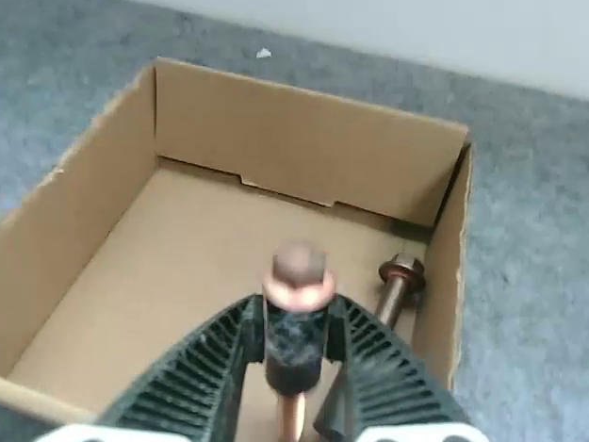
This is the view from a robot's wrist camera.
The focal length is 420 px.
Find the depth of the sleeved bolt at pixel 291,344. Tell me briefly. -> It's 0.111 m away.
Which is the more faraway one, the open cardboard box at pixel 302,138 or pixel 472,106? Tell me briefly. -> Pixel 472,106, it's more distant.
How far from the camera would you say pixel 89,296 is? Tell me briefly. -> That's 0.186 m.
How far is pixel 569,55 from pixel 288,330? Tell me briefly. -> It's about 0.277 m.
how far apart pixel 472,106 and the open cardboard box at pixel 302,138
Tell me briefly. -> The distance is about 0.141 m.
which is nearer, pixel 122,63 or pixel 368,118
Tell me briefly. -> It looks like pixel 368,118 is nearer.
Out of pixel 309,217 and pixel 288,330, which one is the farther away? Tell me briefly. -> Pixel 309,217, it's more distant.
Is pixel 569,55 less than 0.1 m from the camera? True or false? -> False.
